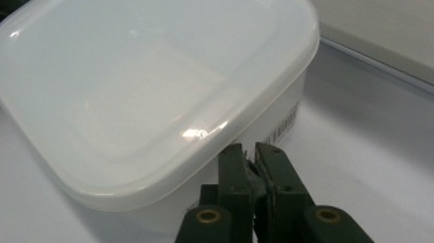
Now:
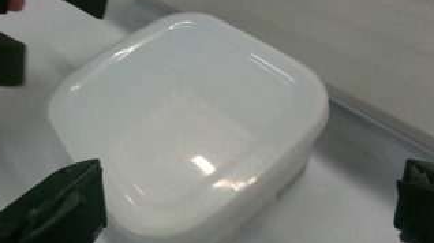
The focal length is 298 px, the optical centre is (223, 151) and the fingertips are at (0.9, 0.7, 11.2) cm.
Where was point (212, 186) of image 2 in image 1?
[179, 131]
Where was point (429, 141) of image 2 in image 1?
out of view
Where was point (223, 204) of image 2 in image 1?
[193, 150]
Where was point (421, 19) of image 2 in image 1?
out of view
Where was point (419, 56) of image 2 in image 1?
out of view
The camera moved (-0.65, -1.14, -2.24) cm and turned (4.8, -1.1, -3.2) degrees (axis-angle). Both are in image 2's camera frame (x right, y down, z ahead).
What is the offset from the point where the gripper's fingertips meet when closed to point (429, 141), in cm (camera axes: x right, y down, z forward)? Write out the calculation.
In image 1: out of view, so can't triangulate
Estimated depth ~ 17.0 cm
Right of the camera ~ 11.9 cm
Down from the camera ~ -0.6 cm
From the fingertips = (right, down, depth) - fingertips = (11.9, -0.6, 17.0) - (0.9, 0.7, 11.2) = (11.0, -1.3, 5.8) cm
Would closing now pinch that exact spot? no
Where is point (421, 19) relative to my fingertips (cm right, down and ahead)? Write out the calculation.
In image 1: out of view, so can't triangulate
Estimated depth ~ 22.2 cm
Right of the camera ~ 14.9 cm
Down from the camera ~ -9.9 cm
From the fingertips = (right, down, depth) - fingertips = (14.9, -9.9, 22.2) - (0.9, 0.7, 11.2) = (14.0, -10.6, 11.0) cm
Would closing now pinch that exact spot? no
